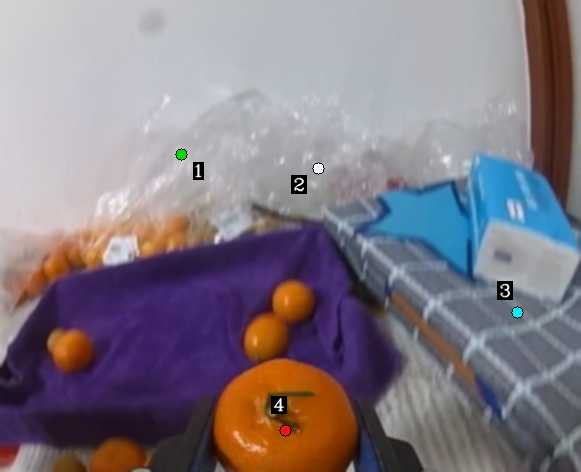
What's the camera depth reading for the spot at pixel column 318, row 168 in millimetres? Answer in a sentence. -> It's about 483 mm away.
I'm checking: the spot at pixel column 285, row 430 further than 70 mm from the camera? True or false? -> true
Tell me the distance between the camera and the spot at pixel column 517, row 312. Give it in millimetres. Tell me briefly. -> About 245 mm from the camera.
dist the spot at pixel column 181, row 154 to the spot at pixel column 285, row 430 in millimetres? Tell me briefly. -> Best guess: 465 mm.
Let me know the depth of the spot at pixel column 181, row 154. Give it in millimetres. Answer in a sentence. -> The camera is 497 mm from the spot at pixel column 181, row 154.
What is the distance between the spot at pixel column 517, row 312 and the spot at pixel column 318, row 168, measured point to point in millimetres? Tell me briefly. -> Around 308 mm, point to point.
